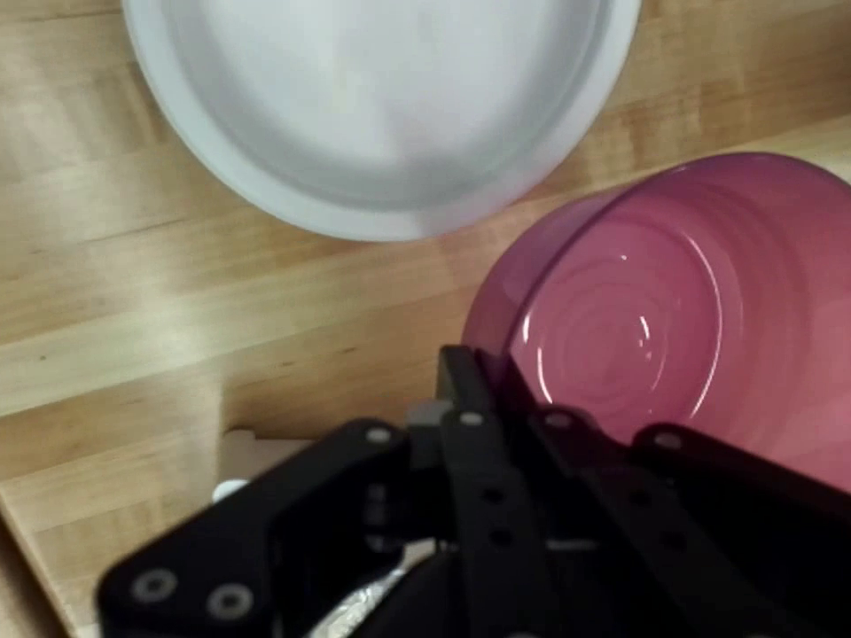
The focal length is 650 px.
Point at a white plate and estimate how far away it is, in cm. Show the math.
Pixel: (378, 113)
Opposite edges: (169, 120), (592, 120)
Apparent span = 592 - 169 = 423 px
Physical span ~ 13.8 cm
Distance from the camera = focal length * physical span / apparent span = 650 * 13.8 / 423 = 21.2 cm
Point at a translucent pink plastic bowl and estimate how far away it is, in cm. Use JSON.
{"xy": [693, 304], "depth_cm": 22.1}
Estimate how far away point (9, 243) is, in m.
0.219
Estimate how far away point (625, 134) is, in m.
0.241
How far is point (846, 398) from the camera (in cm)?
20.3
